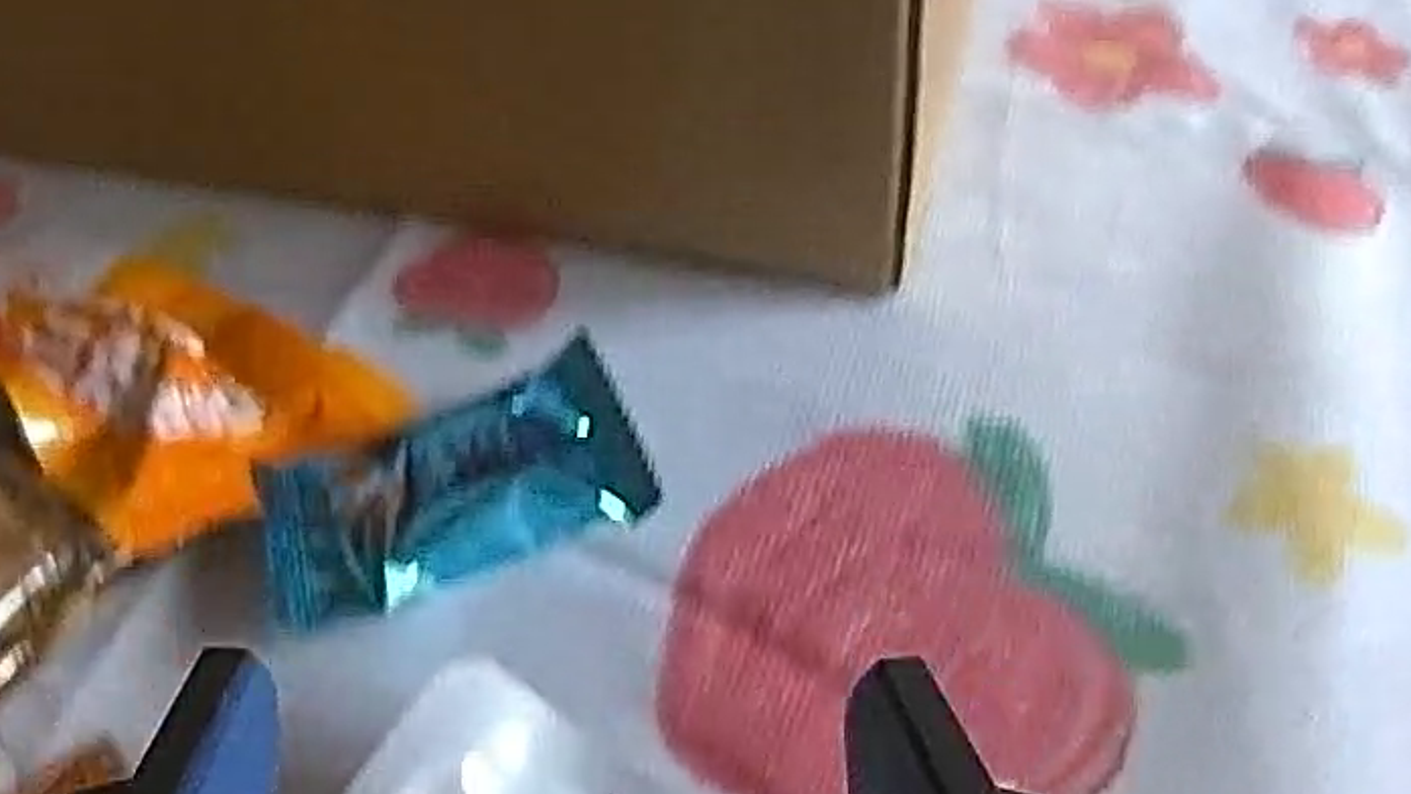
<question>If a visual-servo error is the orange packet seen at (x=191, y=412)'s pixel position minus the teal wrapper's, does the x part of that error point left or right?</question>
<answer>left</answer>
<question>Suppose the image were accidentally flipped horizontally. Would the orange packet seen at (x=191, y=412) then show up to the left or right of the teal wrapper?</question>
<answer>right</answer>
